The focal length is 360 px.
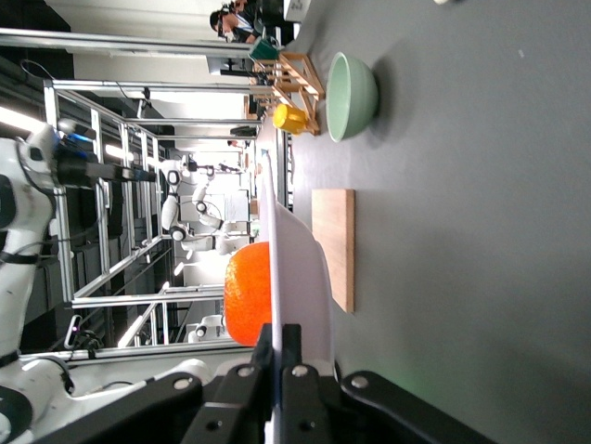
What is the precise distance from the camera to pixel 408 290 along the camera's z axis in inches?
18.47

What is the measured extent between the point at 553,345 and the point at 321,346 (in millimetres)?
186

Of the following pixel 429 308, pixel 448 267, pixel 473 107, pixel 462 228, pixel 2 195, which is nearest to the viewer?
pixel 473 107

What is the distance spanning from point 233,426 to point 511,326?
278mm

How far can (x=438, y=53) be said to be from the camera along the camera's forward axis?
0.383 m

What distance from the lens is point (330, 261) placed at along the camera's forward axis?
2.639ft

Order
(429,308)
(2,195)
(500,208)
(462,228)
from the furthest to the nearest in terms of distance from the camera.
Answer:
(2,195) → (429,308) → (462,228) → (500,208)

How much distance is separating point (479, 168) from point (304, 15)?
3.347 ft

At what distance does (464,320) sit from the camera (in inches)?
13.77

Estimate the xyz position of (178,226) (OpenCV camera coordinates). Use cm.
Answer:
(-83.6, 3.0, 257.3)

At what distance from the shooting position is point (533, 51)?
0.260 m

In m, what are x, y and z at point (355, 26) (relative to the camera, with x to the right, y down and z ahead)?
(0.107, -0.348, 0.636)

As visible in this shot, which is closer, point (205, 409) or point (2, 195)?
point (205, 409)

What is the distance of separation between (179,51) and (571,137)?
4.483 ft

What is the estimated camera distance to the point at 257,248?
0.730 ft

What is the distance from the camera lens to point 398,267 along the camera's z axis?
1.628 feet

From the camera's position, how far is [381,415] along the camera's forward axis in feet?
0.316

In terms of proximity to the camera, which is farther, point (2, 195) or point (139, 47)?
point (139, 47)

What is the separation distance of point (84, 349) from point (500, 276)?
1.582m

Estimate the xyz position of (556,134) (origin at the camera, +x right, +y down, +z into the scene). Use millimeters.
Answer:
(179, -60, 243)

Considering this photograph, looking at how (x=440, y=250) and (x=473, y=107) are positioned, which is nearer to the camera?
(x=473, y=107)

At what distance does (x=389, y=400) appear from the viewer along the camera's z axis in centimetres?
10.2

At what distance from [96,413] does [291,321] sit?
0.283ft
